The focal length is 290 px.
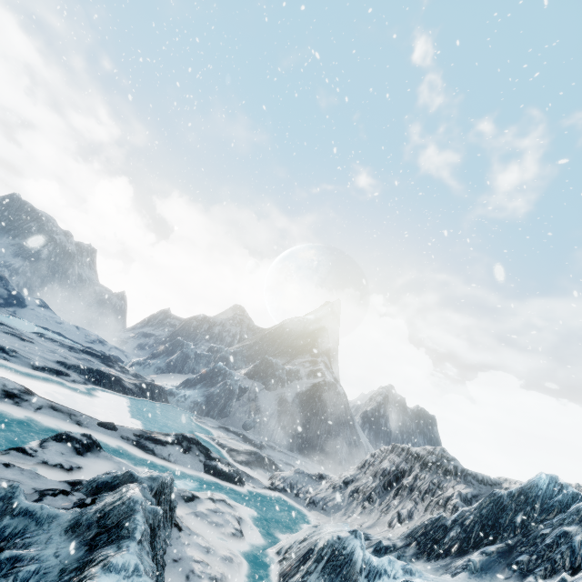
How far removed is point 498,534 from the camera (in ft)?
29.8

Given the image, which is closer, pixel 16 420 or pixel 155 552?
pixel 155 552

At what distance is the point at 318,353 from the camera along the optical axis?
56.1 metres

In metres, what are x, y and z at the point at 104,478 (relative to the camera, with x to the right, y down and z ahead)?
(-3.81, 3.83, 5.93)

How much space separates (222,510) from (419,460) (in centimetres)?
1134

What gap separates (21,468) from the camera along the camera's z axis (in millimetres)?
6055

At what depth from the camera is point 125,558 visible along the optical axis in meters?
3.93

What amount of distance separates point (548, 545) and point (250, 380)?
1418 inches

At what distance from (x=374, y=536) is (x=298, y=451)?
82.8ft

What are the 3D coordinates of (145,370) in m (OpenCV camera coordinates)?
(-20.67, 11.27, 41.22)

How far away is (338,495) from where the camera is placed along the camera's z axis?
15.0 m

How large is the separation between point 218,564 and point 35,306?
70570 mm

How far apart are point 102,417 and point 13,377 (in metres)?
4.53

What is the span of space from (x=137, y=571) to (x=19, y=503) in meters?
2.28

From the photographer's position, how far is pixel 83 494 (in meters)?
5.64

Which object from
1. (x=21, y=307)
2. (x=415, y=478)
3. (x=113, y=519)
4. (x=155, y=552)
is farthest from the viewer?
(x=21, y=307)

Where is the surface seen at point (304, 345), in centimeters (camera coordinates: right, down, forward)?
(273, 1121, 6031)

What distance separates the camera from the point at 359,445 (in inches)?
1565

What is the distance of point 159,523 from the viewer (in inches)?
202

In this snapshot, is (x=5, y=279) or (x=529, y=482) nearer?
(x=529, y=482)

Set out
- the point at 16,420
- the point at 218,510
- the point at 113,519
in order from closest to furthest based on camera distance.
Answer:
the point at 113,519 < the point at 218,510 < the point at 16,420

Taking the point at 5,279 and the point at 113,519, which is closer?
the point at 113,519

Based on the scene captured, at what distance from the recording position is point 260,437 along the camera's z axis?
31359mm
